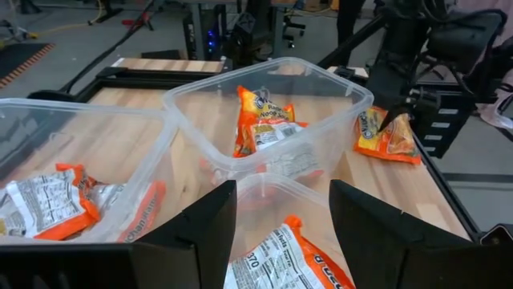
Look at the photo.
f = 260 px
I'm trying to aim at the noodle packet near 285,264 — tell me the sideways and up/down shift.
Answer:
Right 9 mm, then down 90 mm.
Tell me whether the jaws would still fall short of the orange packet near 389,144 once pushed 220 mm along their axis.
Answer:
Yes.
Relative to the gripper, how far over to the left or right is the orange packet near 389,144?
Answer:
Right 232 mm.
How far does the arm still need to advance before the fingertips are even with the noodle packet near 285,264?
Answer:
52 mm.
